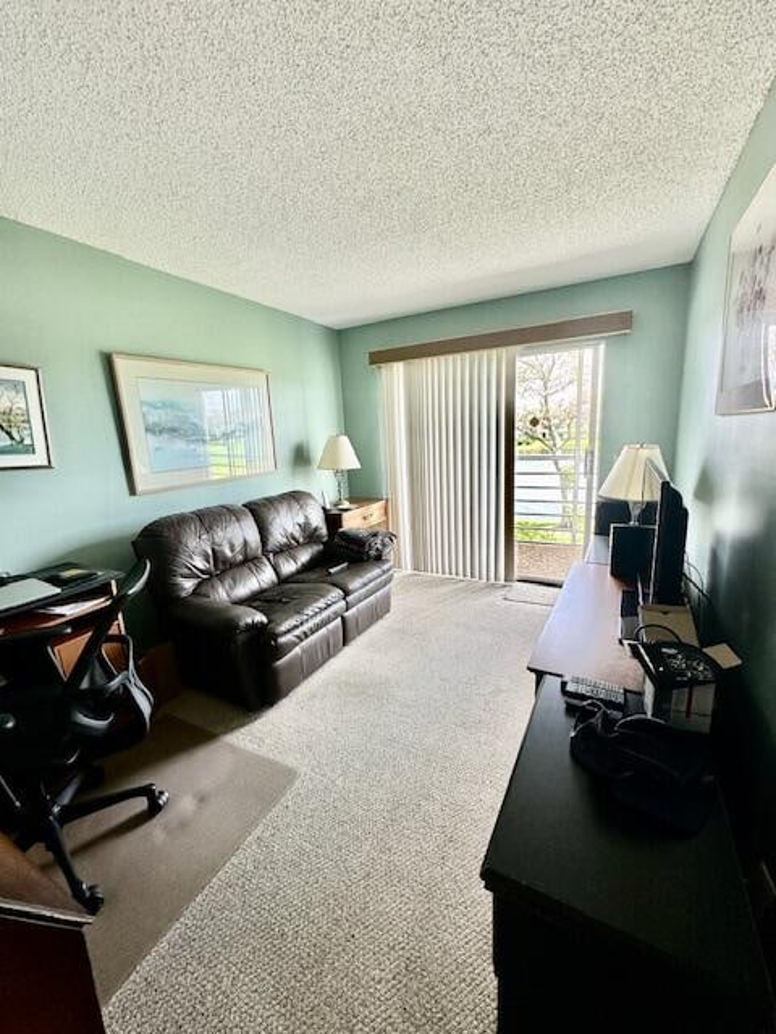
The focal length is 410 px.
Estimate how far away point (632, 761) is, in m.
0.870
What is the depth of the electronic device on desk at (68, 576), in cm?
198.4
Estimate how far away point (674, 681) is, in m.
0.964
